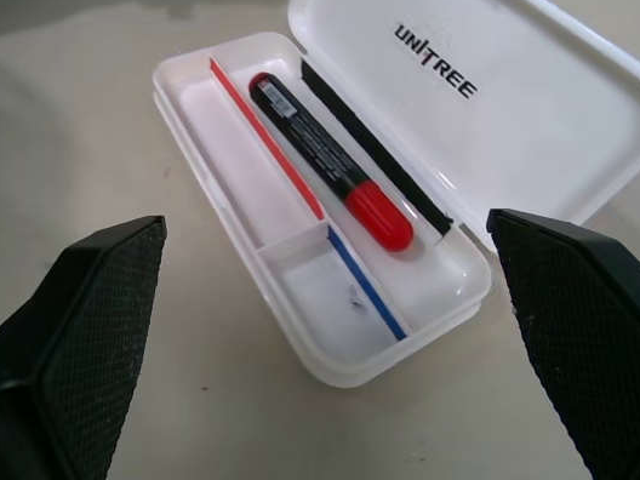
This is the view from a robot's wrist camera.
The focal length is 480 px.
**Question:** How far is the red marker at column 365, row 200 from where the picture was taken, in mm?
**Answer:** That's 211 mm.

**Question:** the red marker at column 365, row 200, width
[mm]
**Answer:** My estimate is 16 mm.

